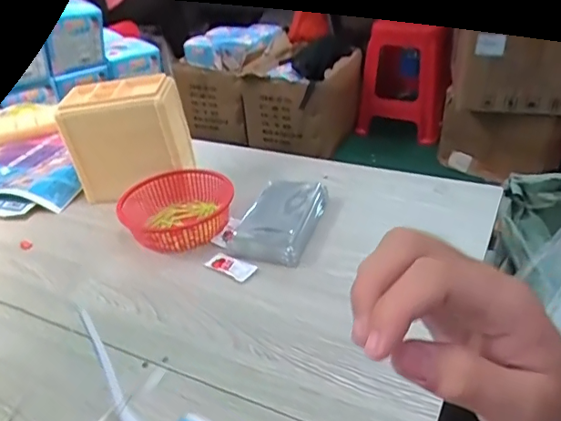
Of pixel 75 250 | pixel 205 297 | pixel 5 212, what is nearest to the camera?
pixel 205 297

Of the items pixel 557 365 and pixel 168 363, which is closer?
pixel 557 365

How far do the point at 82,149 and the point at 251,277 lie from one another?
0.994 ft

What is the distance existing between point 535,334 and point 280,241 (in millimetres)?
377

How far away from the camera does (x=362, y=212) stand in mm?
691

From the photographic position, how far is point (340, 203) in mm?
701

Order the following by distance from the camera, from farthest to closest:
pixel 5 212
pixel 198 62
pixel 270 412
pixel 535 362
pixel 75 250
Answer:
1. pixel 198 62
2. pixel 5 212
3. pixel 75 250
4. pixel 270 412
5. pixel 535 362

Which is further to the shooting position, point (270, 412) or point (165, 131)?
point (165, 131)

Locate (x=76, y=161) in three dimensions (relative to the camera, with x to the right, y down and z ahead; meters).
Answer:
(-0.273, -0.065, 0.684)

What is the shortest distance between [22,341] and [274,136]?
95.73 inches

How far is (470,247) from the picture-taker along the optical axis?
71.1 cm

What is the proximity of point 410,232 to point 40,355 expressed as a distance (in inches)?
15.90

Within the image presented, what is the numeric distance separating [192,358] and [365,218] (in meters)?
0.317

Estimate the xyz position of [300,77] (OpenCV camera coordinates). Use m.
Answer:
(0.114, -0.737, 2.849)

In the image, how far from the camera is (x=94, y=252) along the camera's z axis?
0.613 metres

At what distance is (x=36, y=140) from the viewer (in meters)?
0.885

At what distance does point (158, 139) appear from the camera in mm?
670

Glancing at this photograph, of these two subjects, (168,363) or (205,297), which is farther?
(205,297)

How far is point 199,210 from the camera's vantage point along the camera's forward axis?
2.202 ft

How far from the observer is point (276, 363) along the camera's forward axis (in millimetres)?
450

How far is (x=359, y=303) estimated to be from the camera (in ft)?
0.711

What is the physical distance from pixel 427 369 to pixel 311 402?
0.233 metres

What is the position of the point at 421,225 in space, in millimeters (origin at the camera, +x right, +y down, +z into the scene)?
(203, 22, 738)
